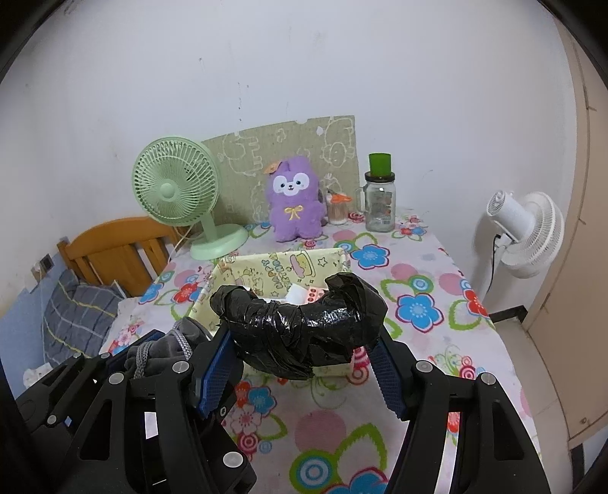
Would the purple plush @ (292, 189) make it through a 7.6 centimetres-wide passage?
No.
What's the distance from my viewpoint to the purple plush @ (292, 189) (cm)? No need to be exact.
About 56 centimetres.
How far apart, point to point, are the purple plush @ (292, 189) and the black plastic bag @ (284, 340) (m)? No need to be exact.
About 0.51 metres.
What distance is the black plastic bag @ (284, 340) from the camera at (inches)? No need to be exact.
About 4 inches.
